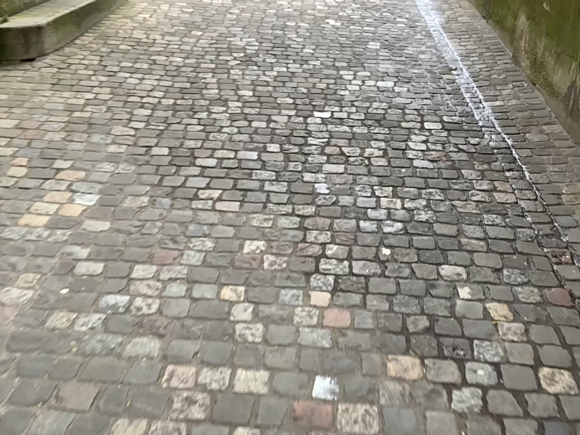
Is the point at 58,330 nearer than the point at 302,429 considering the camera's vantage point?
No

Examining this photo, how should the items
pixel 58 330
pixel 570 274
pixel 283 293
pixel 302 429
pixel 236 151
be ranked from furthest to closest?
pixel 236 151
pixel 570 274
pixel 283 293
pixel 58 330
pixel 302 429

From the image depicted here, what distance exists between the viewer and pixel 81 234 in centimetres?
263

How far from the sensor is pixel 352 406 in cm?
188

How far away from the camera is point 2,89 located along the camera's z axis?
3.99 metres

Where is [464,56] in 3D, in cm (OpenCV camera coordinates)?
(123, -114, 488)

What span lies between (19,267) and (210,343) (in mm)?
777

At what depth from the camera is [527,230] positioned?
2744 mm

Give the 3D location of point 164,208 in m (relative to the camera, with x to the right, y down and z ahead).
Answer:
(-0.50, -0.04, 2.84)

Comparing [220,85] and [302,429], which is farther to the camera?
[220,85]

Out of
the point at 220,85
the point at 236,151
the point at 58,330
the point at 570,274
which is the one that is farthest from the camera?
the point at 220,85

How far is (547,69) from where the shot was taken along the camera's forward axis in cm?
401

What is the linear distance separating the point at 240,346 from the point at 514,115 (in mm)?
2462

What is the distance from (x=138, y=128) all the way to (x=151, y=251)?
3.91 feet

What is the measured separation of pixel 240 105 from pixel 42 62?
4.68ft

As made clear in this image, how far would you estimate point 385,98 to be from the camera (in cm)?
409

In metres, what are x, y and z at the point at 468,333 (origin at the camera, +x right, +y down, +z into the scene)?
(0.55, 0.36, 2.16)

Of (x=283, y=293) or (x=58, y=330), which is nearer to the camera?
(x=58, y=330)

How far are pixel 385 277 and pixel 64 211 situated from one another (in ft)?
4.16

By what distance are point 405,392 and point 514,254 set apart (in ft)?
2.99

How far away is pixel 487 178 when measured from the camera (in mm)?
3175

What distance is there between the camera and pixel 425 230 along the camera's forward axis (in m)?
2.73

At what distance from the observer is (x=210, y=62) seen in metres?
4.61
